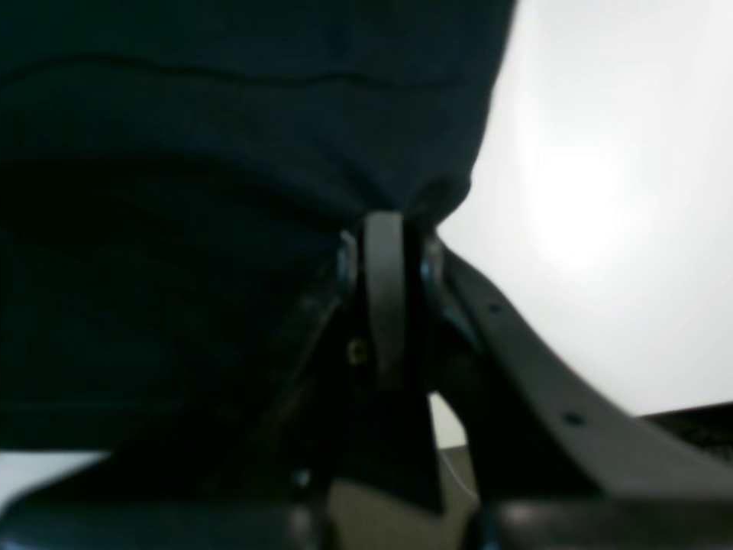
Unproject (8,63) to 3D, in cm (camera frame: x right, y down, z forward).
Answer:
(-12.3, -7.3, 15.5)

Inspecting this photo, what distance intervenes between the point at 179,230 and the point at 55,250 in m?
0.041

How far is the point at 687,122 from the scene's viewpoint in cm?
18.1

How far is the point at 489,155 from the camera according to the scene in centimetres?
17.6

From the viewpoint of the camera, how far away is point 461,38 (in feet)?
0.548

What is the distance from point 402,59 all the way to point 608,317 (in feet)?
0.453

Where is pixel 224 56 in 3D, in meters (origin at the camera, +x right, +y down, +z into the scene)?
(-0.052, -0.081, 0.160)

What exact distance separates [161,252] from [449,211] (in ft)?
0.346

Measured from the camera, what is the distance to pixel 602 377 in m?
0.172

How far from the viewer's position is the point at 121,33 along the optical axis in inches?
6.22

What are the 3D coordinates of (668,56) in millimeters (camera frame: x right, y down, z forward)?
(141, -103, 182)

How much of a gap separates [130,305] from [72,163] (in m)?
0.053

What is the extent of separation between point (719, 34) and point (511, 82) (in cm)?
11.0

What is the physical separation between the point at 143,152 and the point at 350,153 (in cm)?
7.1

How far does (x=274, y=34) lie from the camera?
0.529ft

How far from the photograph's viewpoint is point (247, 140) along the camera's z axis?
15.5cm

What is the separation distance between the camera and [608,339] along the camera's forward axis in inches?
6.82

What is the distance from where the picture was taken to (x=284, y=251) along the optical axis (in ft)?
0.501
